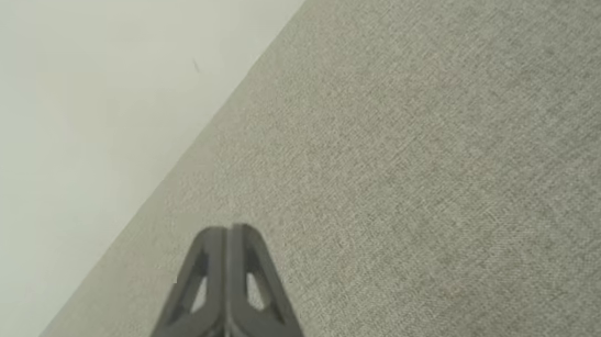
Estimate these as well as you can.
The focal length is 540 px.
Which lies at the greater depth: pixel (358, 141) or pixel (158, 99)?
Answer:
Pixel (158, 99).
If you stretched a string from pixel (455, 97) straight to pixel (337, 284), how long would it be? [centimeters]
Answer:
About 10.1 cm.
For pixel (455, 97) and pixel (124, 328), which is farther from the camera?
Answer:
Pixel (124, 328).
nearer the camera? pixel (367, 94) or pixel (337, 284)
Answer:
Pixel (337, 284).
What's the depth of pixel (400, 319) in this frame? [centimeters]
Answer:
About 20.4 cm.
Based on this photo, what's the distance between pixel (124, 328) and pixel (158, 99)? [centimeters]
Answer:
About 30.5 cm.
